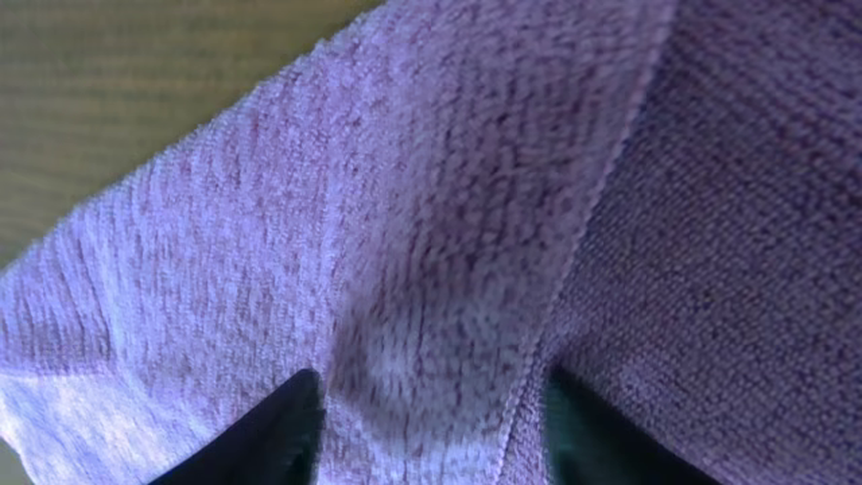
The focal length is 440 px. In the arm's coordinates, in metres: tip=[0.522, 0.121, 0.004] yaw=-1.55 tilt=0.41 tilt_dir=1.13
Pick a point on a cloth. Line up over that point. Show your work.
Cloth: pixel (534, 186)
Where the gripper would land: (433, 390)
Offset right in the picture ≈ 0.019 m
Offset up in the picture ≈ 0.047 m
Picture right, in the arm's axes = (cos(yaw), sin(yaw)) = (cos(-1.55), sin(-1.55)) = (0.021, -1.000)
Picture up, in the arm's axes = (-sin(yaw), cos(yaw)) = (1.000, 0.021)
Move = offset right × picture right + offset up × picture up = 0.019 × (0.021, -1.000) + 0.047 × (1.000, 0.021) = (0.047, -0.018) m
Goal = tip + move = (0.522, 0.121) + (0.047, -0.018) = (0.569, 0.103) m
Length of the move = √(0.047² + (-0.018)²) = 0.050 m
Lined up already (within 0.02 m)? 0.050 ≥ 0.02, so no
